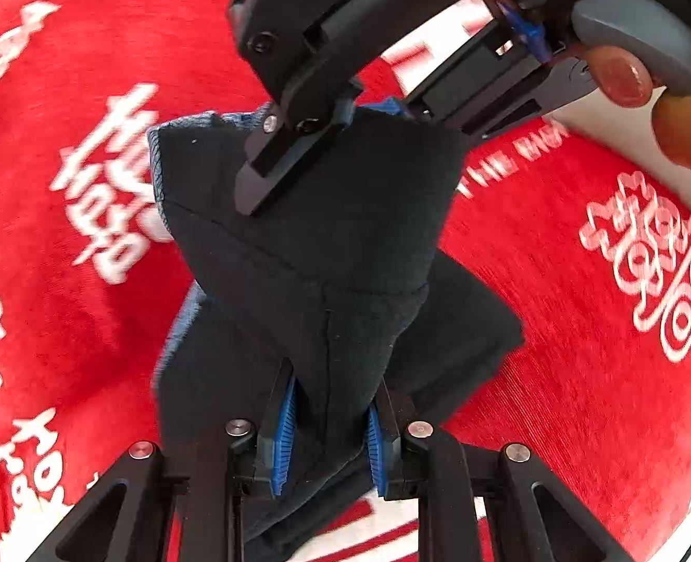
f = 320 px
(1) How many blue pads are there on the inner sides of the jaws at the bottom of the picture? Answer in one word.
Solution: Two
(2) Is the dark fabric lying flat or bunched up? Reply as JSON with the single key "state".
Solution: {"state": "bunched up"}
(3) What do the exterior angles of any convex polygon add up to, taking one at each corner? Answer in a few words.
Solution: 360 degrees
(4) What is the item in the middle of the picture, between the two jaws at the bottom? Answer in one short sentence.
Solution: It is a piece of dark fabric with stitched seams.
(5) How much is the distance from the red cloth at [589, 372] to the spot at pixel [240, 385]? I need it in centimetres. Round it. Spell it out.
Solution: Twenty-four centimetres
